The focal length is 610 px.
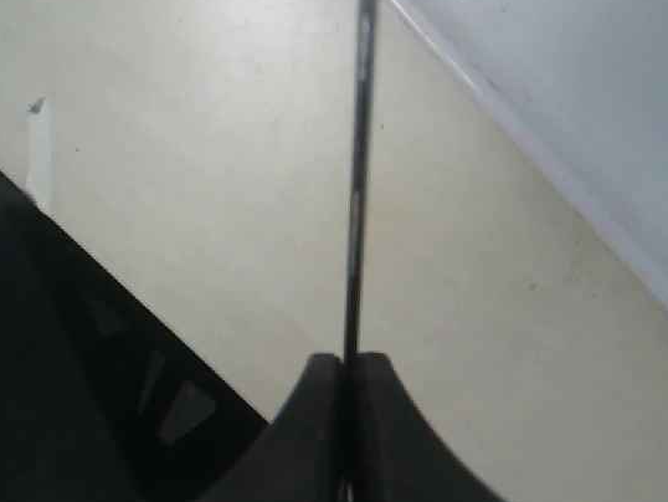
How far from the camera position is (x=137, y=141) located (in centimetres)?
31.8

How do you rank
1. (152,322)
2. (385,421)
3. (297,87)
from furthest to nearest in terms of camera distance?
1. (152,322)
2. (297,87)
3. (385,421)

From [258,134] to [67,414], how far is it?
20.3 centimetres

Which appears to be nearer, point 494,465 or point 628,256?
point 628,256

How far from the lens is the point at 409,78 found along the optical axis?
0.243m

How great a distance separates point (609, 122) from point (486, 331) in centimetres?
8.4

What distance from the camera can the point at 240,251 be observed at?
0.284 m

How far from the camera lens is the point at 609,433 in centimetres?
20.4

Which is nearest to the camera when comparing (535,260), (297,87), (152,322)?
(535,260)

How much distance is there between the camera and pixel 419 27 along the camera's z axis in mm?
240

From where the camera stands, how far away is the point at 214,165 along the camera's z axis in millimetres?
292

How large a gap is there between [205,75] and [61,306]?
0.158 metres

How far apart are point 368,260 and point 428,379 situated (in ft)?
0.174

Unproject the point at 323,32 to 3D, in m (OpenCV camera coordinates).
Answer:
(-0.005, -0.095, 0.264)

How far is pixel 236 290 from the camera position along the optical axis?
0.284 m

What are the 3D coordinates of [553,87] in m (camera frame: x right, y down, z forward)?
(0.078, -0.058, 0.215)

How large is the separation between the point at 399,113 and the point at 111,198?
16.8cm

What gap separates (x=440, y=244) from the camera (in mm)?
235

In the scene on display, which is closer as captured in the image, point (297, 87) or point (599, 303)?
point (599, 303)

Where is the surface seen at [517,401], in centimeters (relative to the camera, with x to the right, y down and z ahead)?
(6.5, 5.4, 21.9)

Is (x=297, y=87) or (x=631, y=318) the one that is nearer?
(x=631, y=318)

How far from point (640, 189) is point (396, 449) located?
0.157 metres

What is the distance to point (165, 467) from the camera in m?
0.337
